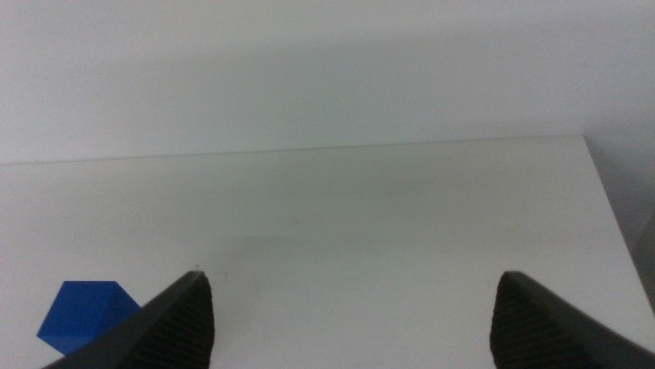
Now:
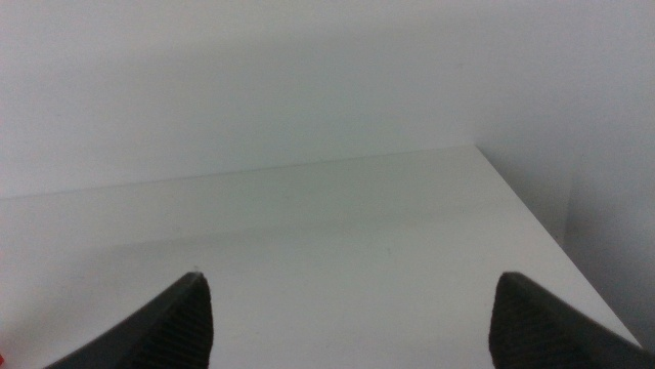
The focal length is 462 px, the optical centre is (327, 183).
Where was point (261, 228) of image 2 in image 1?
[372, 237]
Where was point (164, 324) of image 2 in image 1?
on the gripper
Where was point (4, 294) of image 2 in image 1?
hidden
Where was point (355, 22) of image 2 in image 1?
[480, 22]
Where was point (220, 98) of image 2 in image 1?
[330, 90]
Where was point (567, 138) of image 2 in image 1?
out of view
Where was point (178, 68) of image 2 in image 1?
[291, 64]
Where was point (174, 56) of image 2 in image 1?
[287, 54]
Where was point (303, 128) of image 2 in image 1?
[410, 117]
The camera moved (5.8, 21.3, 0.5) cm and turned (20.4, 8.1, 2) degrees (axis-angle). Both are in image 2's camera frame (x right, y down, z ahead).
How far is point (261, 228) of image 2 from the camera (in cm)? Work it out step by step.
Match in image 1: (372, 237)
Lens distortion: small
Without the rotation = (372, 237) rotated by (-20.4, -8.1, -2) degrees = (312, 418)
Shift in y = 418 − 228 = 190 px
Pixels from centre = 418 − 183 = 235 px
Depth = (focal length × move down − pixels from centre × move ahead) / shift = (462 × 21.3 − 235 × 0.5) / 190 = (9840.6 − 117.5) / 190 = 9723.1 / 190 = 51.2 cm
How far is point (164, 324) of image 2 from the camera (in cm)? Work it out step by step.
Match in image 1: it moves with the camera, so can't triangulate
Estimated depth ≈ 8.8 cm
